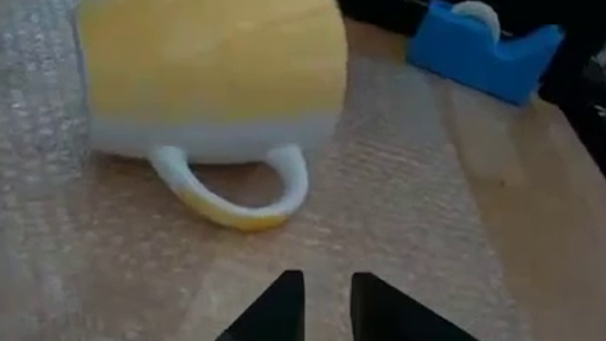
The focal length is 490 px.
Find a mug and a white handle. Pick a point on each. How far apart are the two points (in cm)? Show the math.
Mug: at (212, 47), depth ~ 19.0 cm
White handle: at (247, 218), depth ~ 21.4 cm
Gap across the image ~ 6.7 cm
Depth gap = 21.4 - 19.0 = 2.4 cm
Distance = sqrt(gap across the image**2 + depth gap**2) = sqrt(6.7**2 + 2.4**2) = 7.1 cm
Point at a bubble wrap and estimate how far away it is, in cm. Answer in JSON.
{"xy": [9, 270], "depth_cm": 17.1}
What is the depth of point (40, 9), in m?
0.346
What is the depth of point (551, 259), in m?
0.265
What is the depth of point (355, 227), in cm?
25.0
